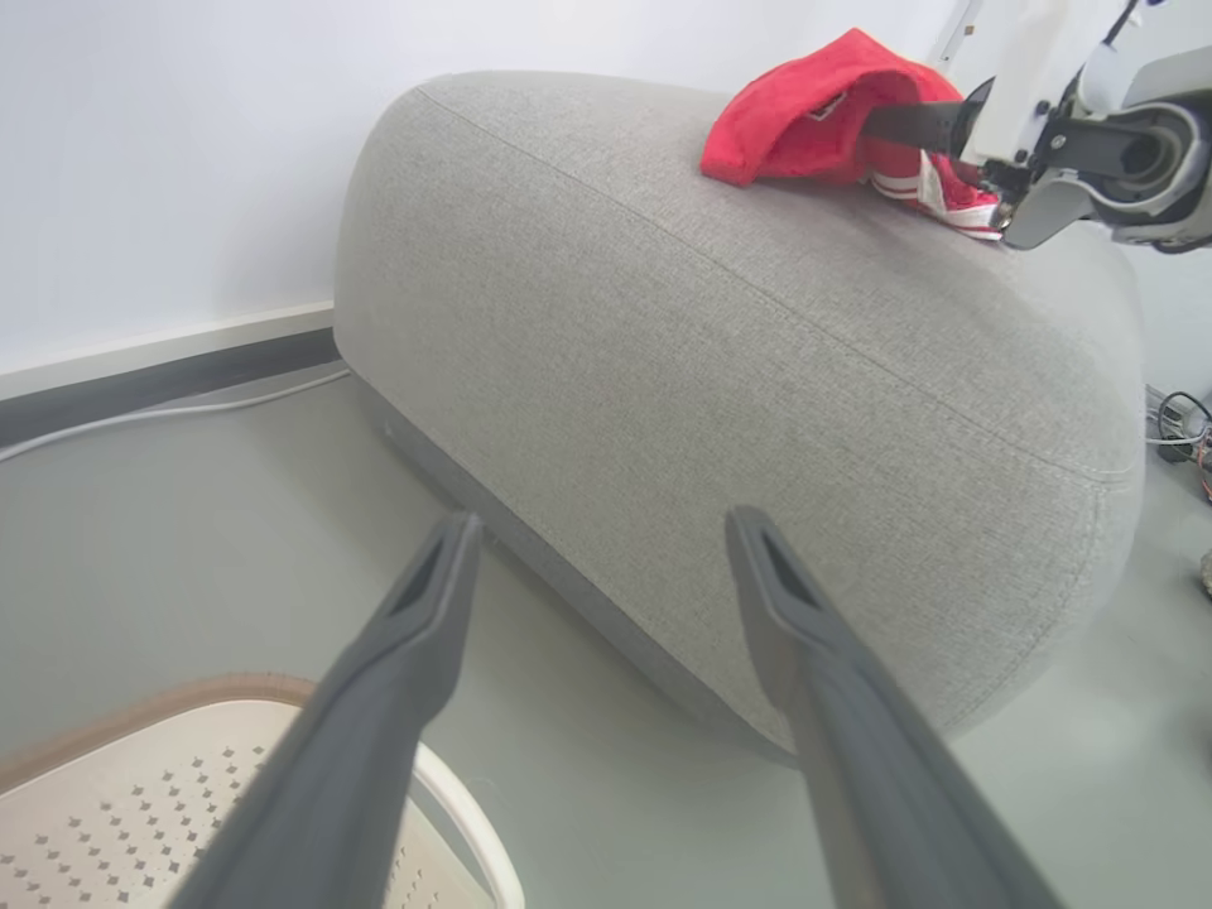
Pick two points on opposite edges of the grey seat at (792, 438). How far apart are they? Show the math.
Physical span: about 53.8 cm
Opposite edges: (336, 266), (1123, 563)
Span in pixels = sqrt((1123 - 336)^2 + (563 - 266)^2) = 841 px
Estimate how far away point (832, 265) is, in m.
0.319
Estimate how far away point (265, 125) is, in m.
0.502
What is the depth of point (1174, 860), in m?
0.523
